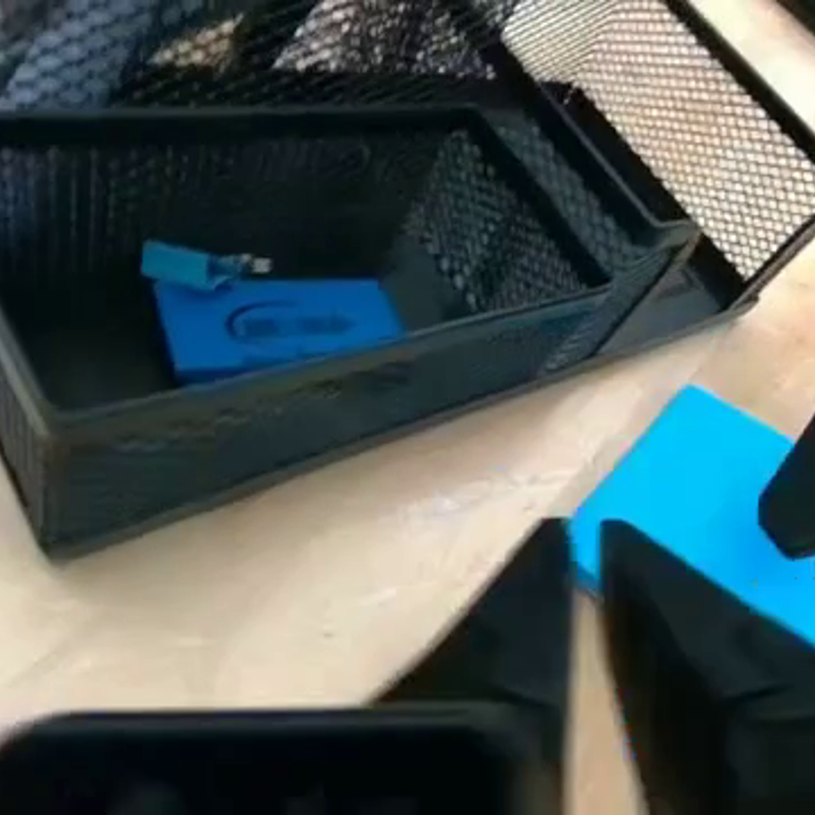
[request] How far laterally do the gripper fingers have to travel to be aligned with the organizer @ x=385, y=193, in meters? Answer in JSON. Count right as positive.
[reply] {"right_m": -0.038}
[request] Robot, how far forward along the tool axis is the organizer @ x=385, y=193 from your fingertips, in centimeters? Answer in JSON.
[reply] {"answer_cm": 7.1}
